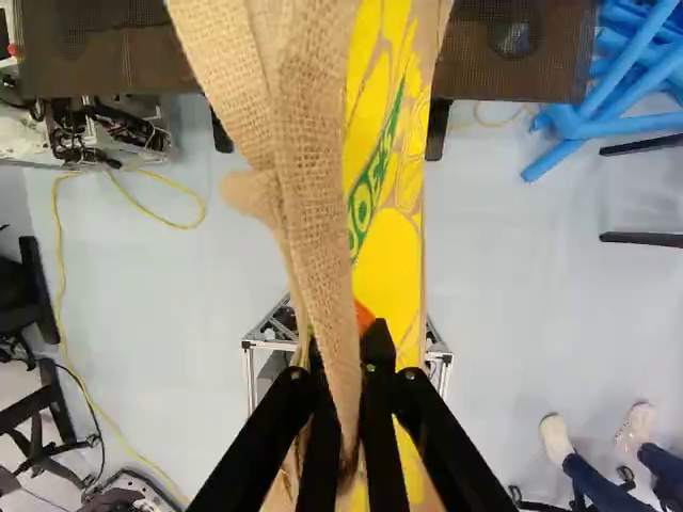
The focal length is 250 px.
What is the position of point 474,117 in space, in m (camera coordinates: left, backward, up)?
(-0.502, -1.046, 0.609)

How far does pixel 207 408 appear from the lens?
4.584 feet

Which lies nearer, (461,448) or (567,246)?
(461,448)

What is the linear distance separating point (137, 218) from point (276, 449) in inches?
58.24

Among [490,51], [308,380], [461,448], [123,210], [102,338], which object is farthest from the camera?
[102,338]

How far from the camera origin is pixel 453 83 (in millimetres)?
444

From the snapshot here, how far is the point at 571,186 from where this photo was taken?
1075 mm

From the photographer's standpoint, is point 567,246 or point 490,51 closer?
point 490,51

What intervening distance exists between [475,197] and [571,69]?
27.71 inches

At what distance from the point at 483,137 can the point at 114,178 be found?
163.9 centimetres

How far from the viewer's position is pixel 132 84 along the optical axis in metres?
0.469

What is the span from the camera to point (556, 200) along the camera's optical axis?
1.090m

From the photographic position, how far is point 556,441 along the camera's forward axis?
126.6cm

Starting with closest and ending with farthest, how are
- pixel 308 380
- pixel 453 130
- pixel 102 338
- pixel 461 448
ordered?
pixel 461 448
pixel 308 380
pixel 453 130
pixel 102 338

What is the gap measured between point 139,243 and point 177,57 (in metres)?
1.060

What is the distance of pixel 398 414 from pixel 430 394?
0.99 inches

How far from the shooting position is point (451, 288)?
1.203m

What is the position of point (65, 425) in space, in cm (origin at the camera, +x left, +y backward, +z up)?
(169.0, -142.3, -94.1)

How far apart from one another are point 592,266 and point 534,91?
1.080 metres

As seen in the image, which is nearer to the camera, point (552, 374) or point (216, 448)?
point (552, 374)

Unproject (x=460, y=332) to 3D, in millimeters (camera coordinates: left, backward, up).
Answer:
(-531, -1252, -326)

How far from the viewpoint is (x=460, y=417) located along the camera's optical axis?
4.472 feet

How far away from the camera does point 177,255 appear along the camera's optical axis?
3.979 feet
